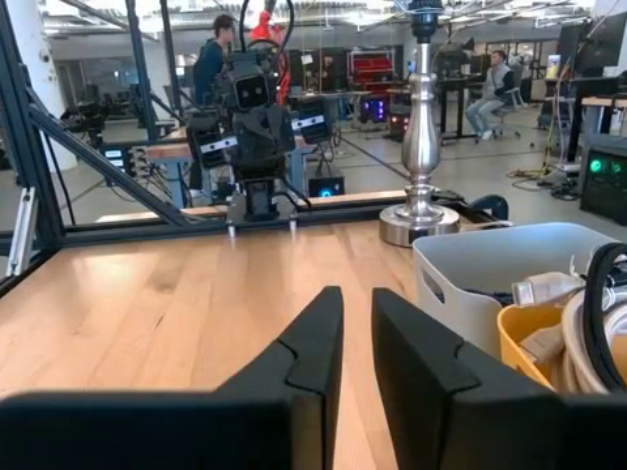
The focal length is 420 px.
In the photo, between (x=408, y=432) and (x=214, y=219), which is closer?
(x=408, y=432)

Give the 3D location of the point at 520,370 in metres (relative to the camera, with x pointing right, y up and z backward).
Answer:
(0.131, -0.085, -0.264)

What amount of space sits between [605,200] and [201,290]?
144.54 inches

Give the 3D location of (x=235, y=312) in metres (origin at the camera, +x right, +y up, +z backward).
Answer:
(-0.088, -0.088, -0.485)

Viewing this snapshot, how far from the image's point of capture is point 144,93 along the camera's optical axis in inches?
98.87

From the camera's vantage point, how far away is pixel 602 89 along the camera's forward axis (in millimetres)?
3614

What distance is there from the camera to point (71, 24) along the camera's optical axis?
4197 mm

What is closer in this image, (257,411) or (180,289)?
(257,411)

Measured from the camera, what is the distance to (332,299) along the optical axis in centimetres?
9.6

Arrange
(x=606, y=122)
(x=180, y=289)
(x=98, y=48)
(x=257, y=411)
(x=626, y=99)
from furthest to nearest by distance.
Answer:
(x=98, y=48) → (x=606, y=122) → (x=626, y=99) → (x=180, y=289) → (x=257, y=411)

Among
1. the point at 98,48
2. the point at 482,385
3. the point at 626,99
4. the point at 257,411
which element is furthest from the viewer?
the point at 98,48

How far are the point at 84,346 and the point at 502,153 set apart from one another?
5.264 metres

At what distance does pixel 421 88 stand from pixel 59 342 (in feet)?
1.820

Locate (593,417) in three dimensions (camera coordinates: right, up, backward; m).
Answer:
(0.023, -0.015, -0.034)

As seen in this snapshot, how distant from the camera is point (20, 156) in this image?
0.670 m

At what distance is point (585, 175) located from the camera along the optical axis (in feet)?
11.272

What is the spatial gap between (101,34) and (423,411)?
5.191 meters

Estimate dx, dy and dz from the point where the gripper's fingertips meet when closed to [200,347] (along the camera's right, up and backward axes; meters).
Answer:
(-0.125, -0.094, -0.315)

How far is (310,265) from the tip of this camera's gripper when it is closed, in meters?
0.493

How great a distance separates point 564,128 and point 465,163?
103.9cm

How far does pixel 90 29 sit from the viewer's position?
4.260 m

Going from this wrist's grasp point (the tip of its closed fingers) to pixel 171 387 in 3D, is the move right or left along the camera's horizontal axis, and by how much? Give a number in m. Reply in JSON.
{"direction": "left", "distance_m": 0.135}

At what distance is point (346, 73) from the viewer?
4.653 meters

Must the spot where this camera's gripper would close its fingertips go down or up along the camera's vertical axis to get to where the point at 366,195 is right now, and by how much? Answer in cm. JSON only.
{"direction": "up", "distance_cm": 10.5}

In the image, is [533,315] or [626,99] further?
[626,99]

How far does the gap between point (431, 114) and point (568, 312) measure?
425 mm

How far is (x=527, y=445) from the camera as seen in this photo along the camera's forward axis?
0.139 feet
